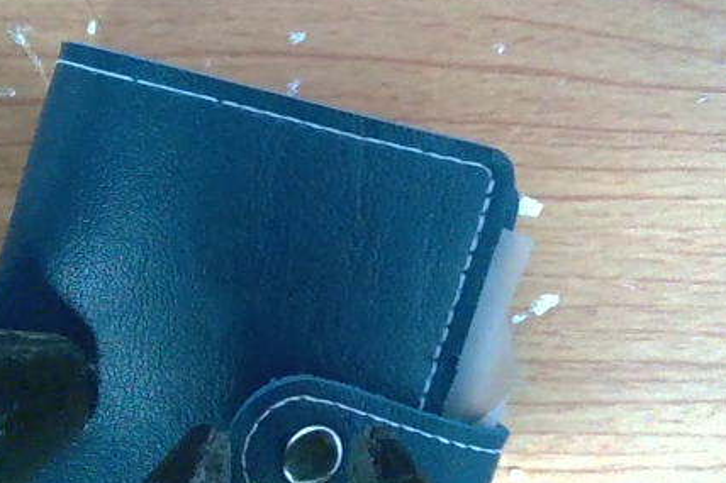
Tell me how to nudge the arm so it's aiming right at the leather located at <243, 248>. (in m)
Answer: 0.008 left, 0.025 up
In the direction the fingers point, how far is the leather located at <243, 248> ahead of the jaws in m?
Answer: 0.017
